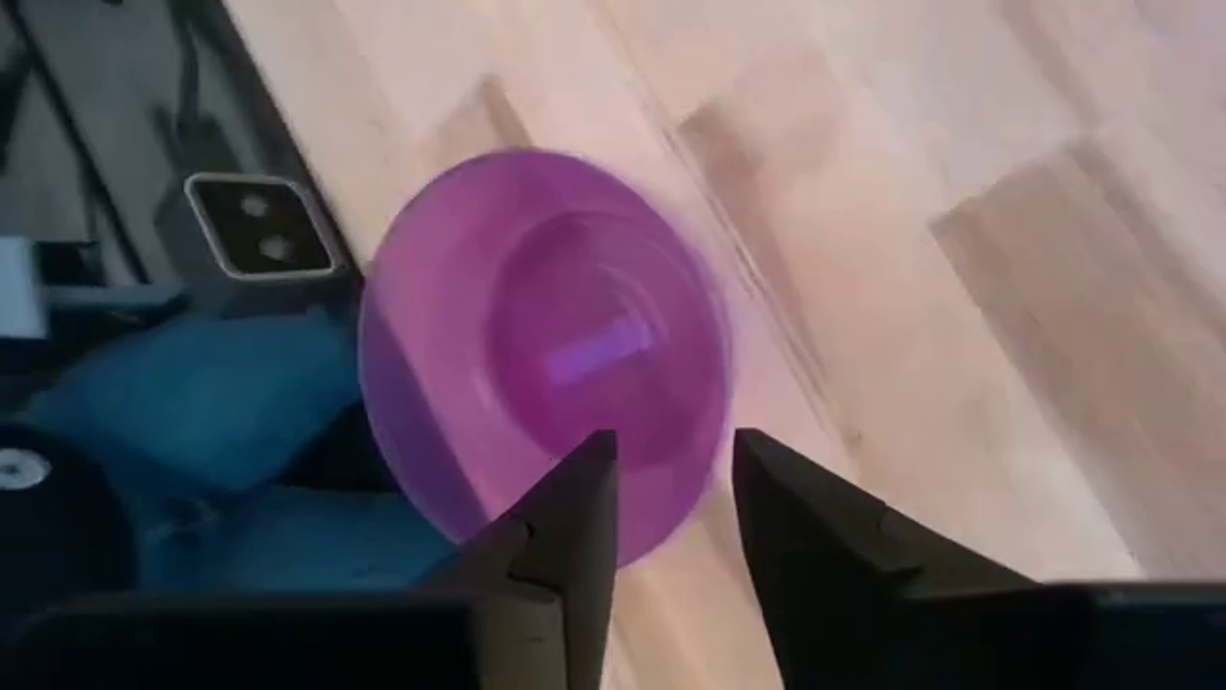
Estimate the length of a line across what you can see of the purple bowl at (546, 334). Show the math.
Real size ~ 11.4 cm
Edge pixels: (361, 327), (729, 378)
Size in the image = sqrt((729 - 361)**2 + (378 - 327)**2) = 372 px
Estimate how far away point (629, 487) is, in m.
0.200
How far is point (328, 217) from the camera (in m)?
0.254
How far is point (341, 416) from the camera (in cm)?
69.8
